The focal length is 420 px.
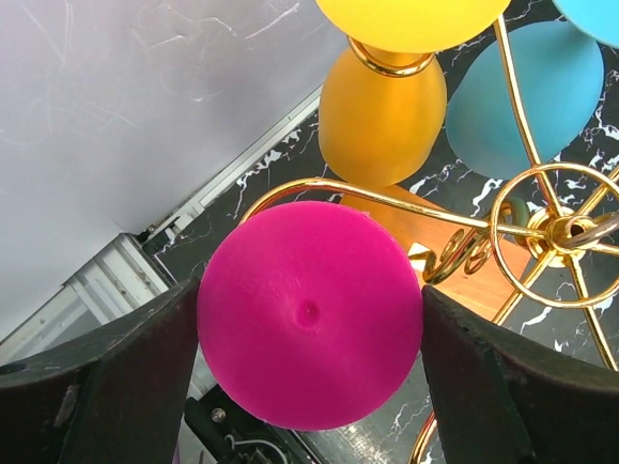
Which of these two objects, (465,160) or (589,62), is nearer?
(589,62)

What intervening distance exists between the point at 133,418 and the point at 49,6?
23.0 cm

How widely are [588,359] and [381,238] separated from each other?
44.7 cm

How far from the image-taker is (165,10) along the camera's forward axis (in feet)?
0.908

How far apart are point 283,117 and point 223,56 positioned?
0.159 meters

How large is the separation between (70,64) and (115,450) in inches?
10.02

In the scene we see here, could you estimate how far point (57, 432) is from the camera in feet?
0.212

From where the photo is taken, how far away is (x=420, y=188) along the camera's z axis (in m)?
0.483

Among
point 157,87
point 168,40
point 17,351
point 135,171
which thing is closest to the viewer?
point 168,40

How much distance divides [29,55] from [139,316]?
8.28 inches

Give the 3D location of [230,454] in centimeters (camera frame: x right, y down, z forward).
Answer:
(-6.9, 19.4, 35.9)

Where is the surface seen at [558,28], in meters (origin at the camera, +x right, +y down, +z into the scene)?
(0.125, -0.102, 0.209)

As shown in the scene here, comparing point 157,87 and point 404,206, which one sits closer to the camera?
point 404,206

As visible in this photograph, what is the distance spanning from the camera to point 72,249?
1.467ft

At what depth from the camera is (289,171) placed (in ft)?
1.631

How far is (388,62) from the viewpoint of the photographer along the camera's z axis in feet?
0.492

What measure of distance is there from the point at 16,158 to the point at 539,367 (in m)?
0.336

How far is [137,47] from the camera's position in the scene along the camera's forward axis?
11.27 inches

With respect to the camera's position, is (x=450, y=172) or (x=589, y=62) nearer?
(x=589, y=62)

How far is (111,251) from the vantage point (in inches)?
19.84

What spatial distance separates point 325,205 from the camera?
0.437 feet

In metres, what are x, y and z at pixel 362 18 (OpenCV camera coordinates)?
(0.018, -0.073, 0.144)

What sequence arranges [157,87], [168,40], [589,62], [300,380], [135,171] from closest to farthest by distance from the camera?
[300,380] → [589,62] → [168,40] → [157,87] → [135,171]
